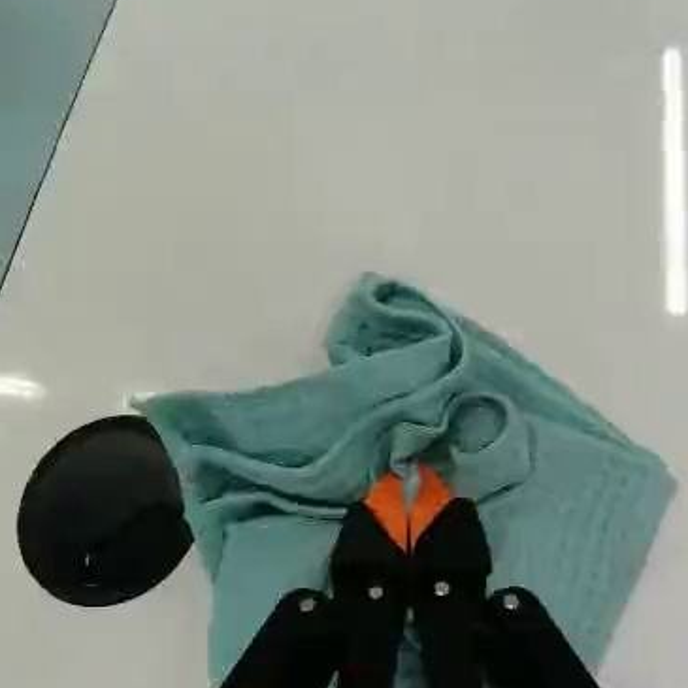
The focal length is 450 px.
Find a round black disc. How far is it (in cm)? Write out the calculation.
Location: (104, 509)
Edge pixels: (63, 438), (136, 596)
Apparent span = √((136 - 63)² + (596 - 438)²) = 174 px
Physical span ≈ 8.7 cm
Distance = focal length × physical span / apparent span = 450 × 8.7 / 174 = 22.5 cm
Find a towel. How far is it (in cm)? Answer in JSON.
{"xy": [560, 506], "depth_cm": 20.1}
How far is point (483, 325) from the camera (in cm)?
23.7
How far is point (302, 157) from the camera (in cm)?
26.8
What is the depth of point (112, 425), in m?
0.225
